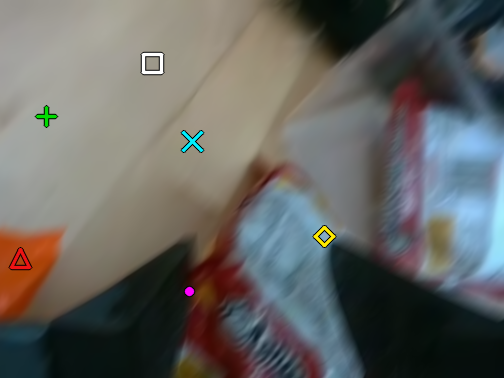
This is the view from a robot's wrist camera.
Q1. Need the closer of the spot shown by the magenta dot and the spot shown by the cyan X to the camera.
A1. spot shown by the magenta dot

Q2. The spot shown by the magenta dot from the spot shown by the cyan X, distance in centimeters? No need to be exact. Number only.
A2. 9

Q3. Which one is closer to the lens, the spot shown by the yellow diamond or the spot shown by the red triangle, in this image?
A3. spot shown by the red triangle

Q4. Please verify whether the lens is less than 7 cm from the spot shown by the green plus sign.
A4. Nope

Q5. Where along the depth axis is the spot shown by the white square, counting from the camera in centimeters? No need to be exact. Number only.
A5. 17

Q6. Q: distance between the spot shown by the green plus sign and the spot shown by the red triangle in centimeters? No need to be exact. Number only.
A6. 7

